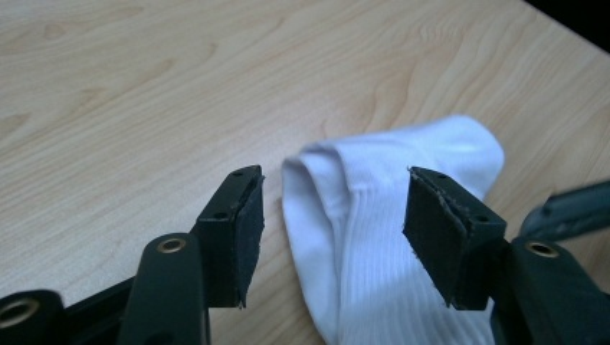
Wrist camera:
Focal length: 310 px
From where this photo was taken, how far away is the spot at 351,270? The depth is 129 millimetres.
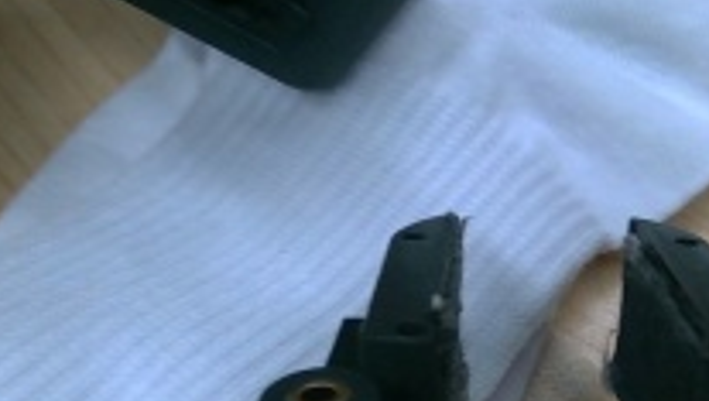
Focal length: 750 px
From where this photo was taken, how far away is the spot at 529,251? The depth is 109 millimetres.
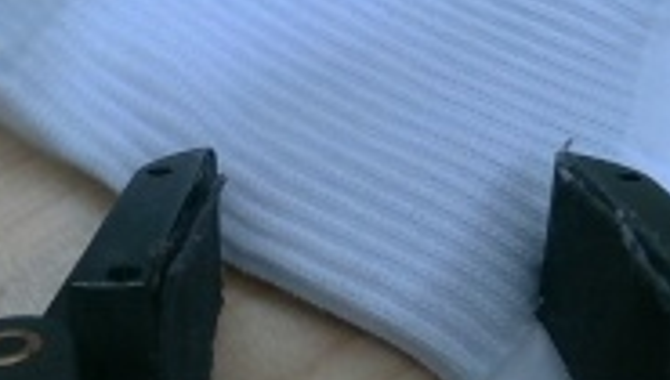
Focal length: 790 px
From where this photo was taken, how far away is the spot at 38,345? The depth is 65 millimetres.
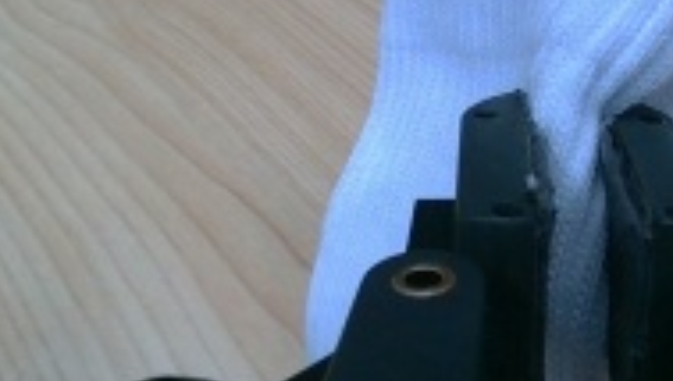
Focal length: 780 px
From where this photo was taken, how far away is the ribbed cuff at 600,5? The depth is 107 millimetres.
